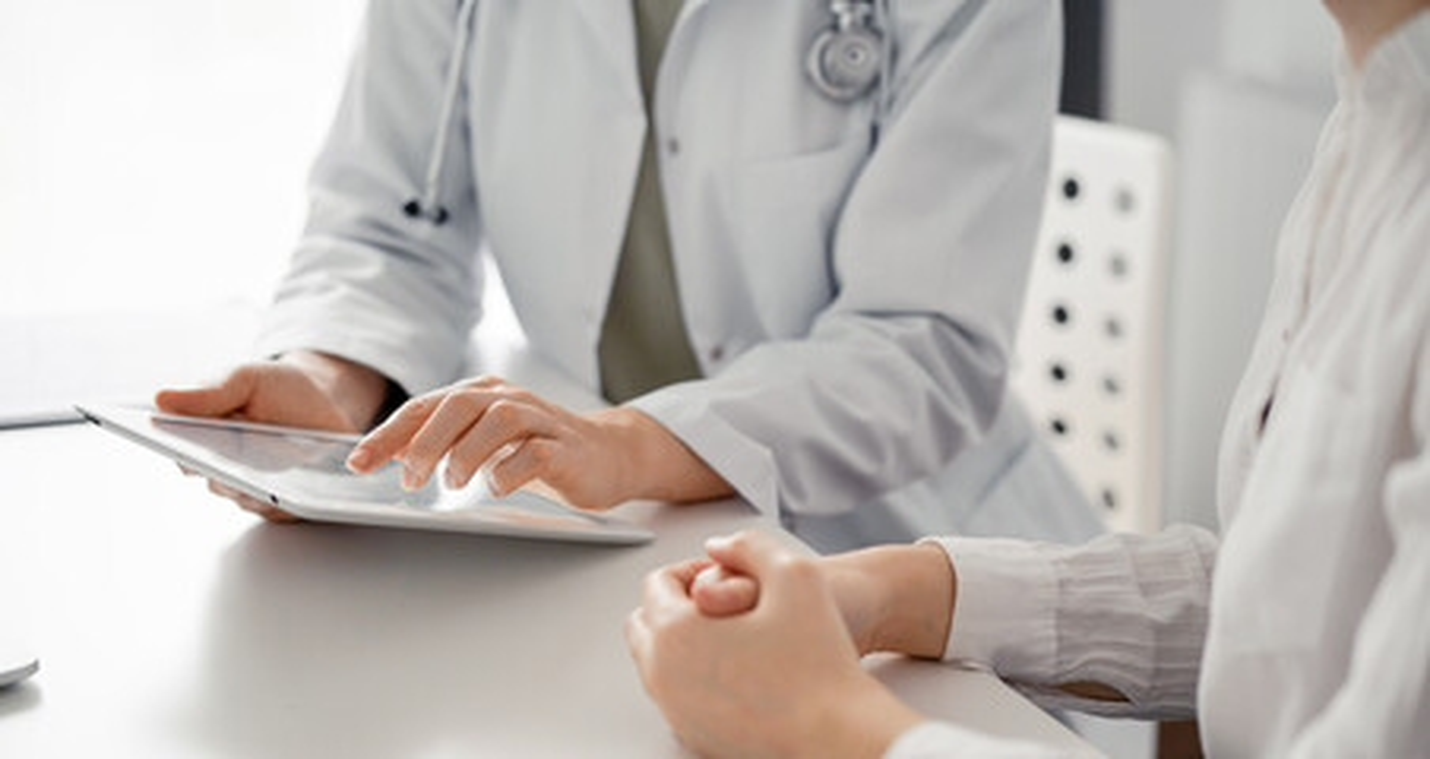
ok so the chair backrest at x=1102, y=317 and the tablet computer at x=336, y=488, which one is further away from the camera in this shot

Of the chair backrest at x=1102, y=317 and the tablet computer at x=336, y=488, the camera is farther from the chair backrest.

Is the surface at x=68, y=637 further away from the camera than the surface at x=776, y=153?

no

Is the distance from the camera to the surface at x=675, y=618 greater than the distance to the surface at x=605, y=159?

no

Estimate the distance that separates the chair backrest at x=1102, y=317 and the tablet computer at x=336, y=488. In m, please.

As the crow flies, the chair backrest at x=1102, y=317 to the tablet computer at x=336, y=488 is 0.827 m.

